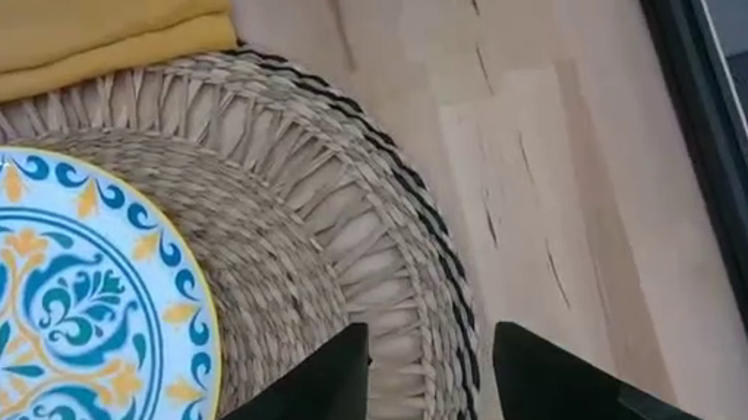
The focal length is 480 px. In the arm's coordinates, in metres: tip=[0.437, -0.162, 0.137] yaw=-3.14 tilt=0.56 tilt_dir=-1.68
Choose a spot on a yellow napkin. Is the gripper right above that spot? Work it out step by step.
Yellow napkin: at (22, 43)
Going straight down, the gripper lands at: (389, 347)
Gap right in the picture: about -0.187 m
Gap up in the picture: about 0.147 m
Picture right, in the arm's axes = (cos(yaw), sin(yaw)) = (cos(-3.14), sin(-3.14)) = (-1.000, -0.002)
Picture up, in the arm's axes = (-sin(yaw), cos(yaw)) = (0.002, -1.000)
Move = gap right * picture right + gap up * picture up = -0.187 * (-1.000, -0.002) + 0.147 * (0.002, -1.000) = (0.187, -0.147) m
New position = tip + move = (0.437, -0.162) + (0.187, -0.147) = (0.624, -0.309) m
Distance to move = sqrt(0.187^2 + (-0.147)^2) = 0.238 m
Lined up (within 0.02 m)? 0.238 >= 0.02, so no
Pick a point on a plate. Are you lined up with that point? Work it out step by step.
Plate: at (68, 334)
Going straight down, the gripper lands at: (389, 347)
Gap right in the picture: about -0.152 m
Gap up in the picture: about 0.003 m
Picture right, in the arm's axes = (cos(yaw), sin(yaw)) = (cos(-3.14), sin(-3.14)) = (-1.000, -0.002)
Picture up, in the arm's axes = (-sin(yaw), cos(yaw)) = (0.002, -1.000)
Move = gap right * picture right + gap up * picture up = -0.152 * (-1.000, -0.002) + 0.003 * (0.002, -1.000) = (0.152, -0.003) m
New position = tip + move = (0.437, -0.162) + (0.152, -0.003) = (0.589, -0.165) m
Distance to move = sqrt(0.152^2 + (-0.003)^2) = 0.152 m
Lined up (within 0.02 m)? 0.152 >= 0.02, so no
